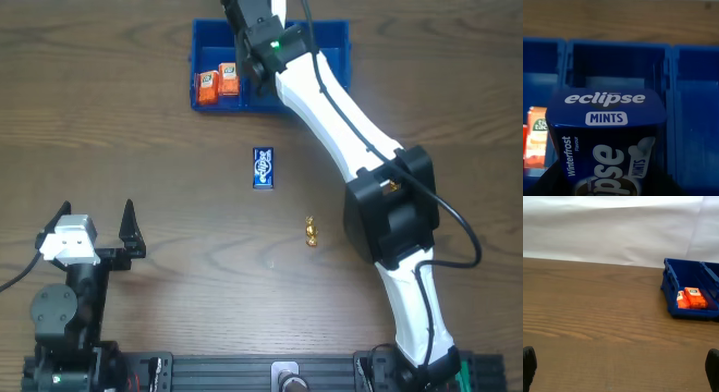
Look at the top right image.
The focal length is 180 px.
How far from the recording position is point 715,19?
0.282 m

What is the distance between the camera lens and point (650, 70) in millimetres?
215

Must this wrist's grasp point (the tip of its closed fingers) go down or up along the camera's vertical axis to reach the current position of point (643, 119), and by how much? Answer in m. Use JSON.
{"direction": "up", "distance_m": 0.025}

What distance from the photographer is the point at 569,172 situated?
0.063 meters

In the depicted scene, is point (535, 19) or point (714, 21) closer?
point (535, 19)

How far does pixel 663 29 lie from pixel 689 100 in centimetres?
11.3

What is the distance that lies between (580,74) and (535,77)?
0.245 ft

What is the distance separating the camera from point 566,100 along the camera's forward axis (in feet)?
0.200

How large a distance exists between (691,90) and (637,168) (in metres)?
0.205

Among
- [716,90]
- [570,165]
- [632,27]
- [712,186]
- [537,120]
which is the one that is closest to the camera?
[570,165]

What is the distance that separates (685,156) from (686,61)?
116 mm

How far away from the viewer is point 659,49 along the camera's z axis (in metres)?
0.172

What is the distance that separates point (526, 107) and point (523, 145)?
0.052 metres

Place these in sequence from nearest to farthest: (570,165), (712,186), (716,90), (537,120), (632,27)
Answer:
(570,165) → (537,120) → (712,186) → (716,90) → (632,27)

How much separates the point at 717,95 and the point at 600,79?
0.158m

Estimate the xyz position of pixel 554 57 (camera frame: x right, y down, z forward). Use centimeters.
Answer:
(-7.2, -4.4, 18.9)

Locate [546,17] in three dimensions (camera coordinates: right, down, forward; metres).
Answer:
(-0.112, -0.122, 0.262)

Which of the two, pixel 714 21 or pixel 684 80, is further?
pixel 714 21

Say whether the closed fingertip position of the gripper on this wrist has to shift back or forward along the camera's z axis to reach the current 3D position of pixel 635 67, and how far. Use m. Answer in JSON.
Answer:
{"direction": "forward", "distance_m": 0.113}

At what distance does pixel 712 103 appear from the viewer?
0.799 feet

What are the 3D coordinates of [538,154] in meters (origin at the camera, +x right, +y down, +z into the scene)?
(-0.088, 0.061, 0.184)

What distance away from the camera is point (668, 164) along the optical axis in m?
0.145

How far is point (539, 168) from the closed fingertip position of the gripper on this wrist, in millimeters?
126

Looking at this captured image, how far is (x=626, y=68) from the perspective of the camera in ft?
0.707

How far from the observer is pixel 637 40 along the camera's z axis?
10.37 inches

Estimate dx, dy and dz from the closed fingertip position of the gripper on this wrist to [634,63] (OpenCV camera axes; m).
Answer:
(0.021, -0.070, 0.103)

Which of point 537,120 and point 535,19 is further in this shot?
point 535,19
